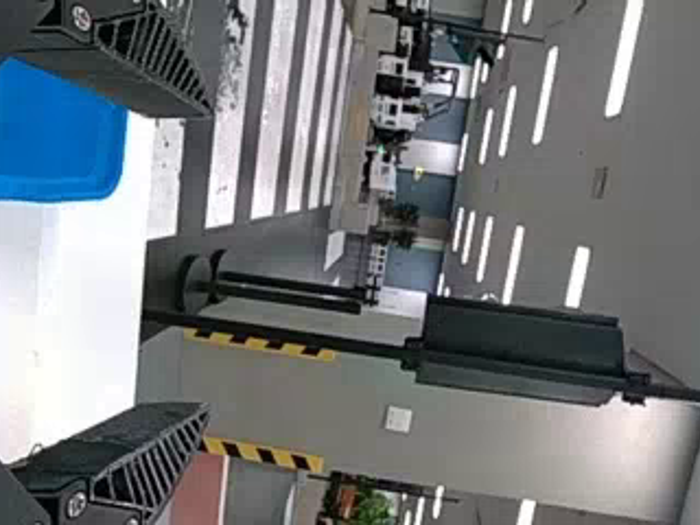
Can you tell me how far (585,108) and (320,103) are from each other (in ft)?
8.600

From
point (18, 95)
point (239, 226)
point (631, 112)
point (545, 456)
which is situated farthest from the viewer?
point (631, 112)

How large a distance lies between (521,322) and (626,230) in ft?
7.424

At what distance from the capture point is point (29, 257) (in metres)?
0.392

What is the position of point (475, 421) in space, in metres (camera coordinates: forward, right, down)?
(2.316, 0.628, 0.791)

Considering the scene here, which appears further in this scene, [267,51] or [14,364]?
[267,51]

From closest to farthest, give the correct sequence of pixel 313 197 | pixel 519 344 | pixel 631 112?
1. pixel 519 344
2. pixel 631 112
3. pixel 313 197

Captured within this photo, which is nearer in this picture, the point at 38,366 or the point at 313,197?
the point at 38,366

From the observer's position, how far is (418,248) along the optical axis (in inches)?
425.92

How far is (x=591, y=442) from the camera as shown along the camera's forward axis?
2.266m

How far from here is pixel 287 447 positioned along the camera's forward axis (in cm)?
244.3

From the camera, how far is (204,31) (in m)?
2.119

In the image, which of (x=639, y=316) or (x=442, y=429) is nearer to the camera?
(x=442, y=429)

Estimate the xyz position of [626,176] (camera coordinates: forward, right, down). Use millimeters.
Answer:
(3441, 2111, -661)

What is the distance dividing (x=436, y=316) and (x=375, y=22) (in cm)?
599.7

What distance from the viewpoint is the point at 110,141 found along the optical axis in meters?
0.341

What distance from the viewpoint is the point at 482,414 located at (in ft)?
7.578

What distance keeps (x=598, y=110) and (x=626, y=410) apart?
3011 millimetres

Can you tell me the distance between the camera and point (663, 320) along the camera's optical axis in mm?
2705

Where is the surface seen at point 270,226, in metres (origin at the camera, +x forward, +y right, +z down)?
(3.600, -0.588, -0.271)

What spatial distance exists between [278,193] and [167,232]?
1685mm

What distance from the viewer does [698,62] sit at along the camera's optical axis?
8.841ft

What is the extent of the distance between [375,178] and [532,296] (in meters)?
4.126
